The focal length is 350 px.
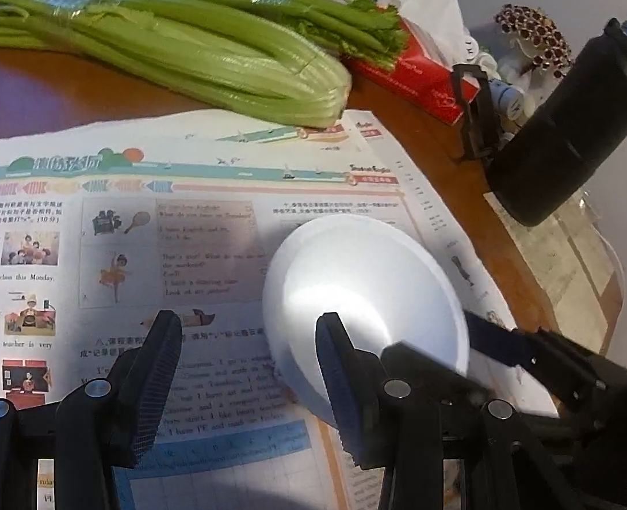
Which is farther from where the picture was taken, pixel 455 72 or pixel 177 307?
pixel 455 72

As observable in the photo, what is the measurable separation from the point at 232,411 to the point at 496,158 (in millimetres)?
391

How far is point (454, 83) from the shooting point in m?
0.323

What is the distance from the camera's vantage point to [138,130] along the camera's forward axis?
213 millimetres

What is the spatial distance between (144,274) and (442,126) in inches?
15.40

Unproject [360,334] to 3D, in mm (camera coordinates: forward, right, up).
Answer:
(186, 26, -42)

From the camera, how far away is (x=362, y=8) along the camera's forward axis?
0.901 ft

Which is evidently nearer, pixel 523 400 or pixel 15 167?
pixel 15 167

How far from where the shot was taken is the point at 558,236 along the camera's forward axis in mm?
420

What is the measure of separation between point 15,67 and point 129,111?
5.44 inches

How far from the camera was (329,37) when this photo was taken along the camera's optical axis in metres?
0.294

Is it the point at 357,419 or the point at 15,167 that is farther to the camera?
the point at 15,167

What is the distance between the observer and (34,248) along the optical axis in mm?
146

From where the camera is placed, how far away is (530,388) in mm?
254

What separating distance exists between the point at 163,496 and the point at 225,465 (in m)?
0.033

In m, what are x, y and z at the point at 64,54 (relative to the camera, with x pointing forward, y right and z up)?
(0.227, -0.222, 0.184)

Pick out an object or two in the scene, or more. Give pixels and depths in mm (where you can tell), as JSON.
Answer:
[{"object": "black bottle", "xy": [574, 123]}, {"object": "white bowl", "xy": [374, 271], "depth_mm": 188}, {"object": "red tissue box", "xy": [426, 75], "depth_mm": 365}, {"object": "newspaper", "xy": [29, 247], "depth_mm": 144}]

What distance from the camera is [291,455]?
0.156 meters
